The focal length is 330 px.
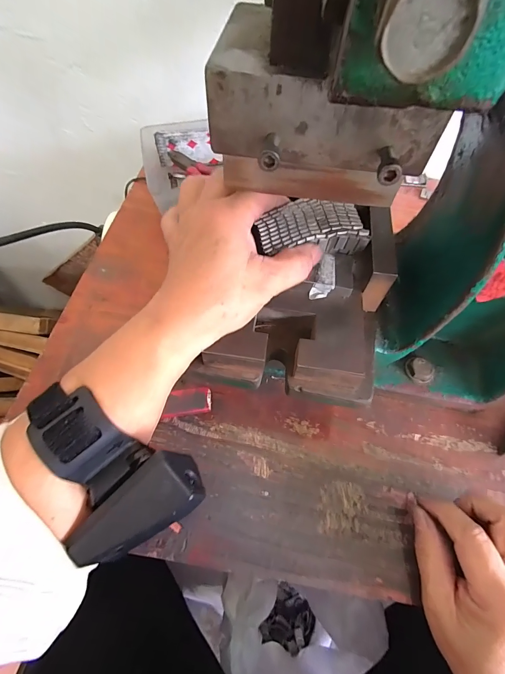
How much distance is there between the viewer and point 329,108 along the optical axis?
0.451 feet

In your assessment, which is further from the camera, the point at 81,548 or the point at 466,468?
the point at 466,468

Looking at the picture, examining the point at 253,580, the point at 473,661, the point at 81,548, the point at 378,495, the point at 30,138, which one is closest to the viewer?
the point at 81,548

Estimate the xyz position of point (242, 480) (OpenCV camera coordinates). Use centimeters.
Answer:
(-0.8, 11.4, 26.0)

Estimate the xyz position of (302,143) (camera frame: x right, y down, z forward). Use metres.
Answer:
(0.023, -0.090, 0.151)

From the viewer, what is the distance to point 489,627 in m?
0.18

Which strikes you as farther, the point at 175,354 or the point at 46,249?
the point at 46,249

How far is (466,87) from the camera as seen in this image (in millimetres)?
81

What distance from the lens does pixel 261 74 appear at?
0.430 ft

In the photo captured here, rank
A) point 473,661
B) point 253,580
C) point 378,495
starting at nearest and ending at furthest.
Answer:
point 473,661 → point 378,495 → point 253,580

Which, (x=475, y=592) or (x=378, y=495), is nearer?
(x=475, y=592)

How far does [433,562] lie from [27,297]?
105.7 cm

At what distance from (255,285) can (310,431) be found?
15.4cm

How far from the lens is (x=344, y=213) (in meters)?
0.22

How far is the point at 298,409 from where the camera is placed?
0.957 ft

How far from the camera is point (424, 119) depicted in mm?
135

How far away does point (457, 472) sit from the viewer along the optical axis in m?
0.27

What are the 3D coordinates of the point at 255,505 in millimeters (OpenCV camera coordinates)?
(2, 130, 251)

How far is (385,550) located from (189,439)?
0.17m

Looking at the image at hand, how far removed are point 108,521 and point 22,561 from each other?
0.141ft

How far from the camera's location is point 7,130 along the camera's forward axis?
829 millimetres

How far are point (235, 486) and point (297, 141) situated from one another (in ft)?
0.78

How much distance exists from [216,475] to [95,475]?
0.11m
